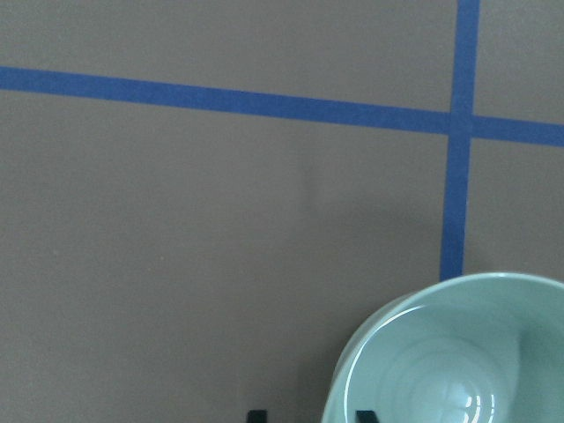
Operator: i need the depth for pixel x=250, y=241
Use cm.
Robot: It's 17.6 cm away.
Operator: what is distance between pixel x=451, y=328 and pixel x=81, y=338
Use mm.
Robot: Roughly 155 mm in a straight line.
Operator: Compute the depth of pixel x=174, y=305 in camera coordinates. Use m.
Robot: The camera is 0.173 m from pixel x=174, y=305.
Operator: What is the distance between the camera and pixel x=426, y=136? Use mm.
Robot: It's 180 mm away.
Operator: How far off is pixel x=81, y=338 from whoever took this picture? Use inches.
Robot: The depth is 6.7 in.
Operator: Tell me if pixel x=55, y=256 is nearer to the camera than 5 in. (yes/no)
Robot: No.
